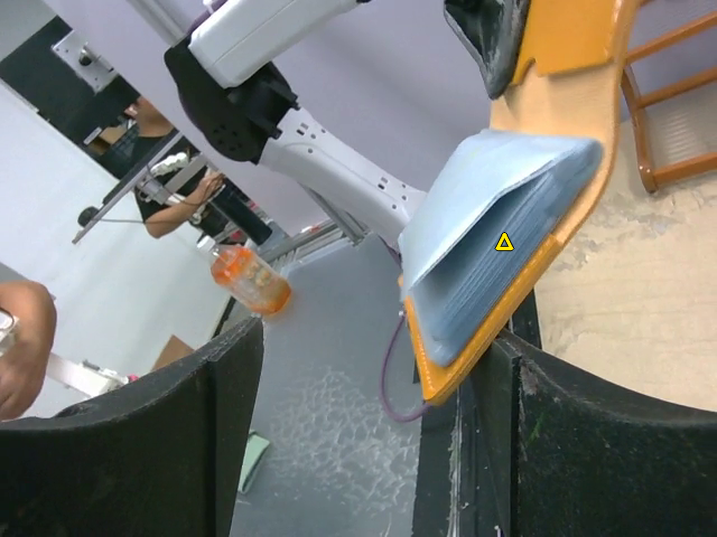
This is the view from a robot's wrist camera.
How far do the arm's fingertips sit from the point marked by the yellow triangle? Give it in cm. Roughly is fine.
6 centimetres
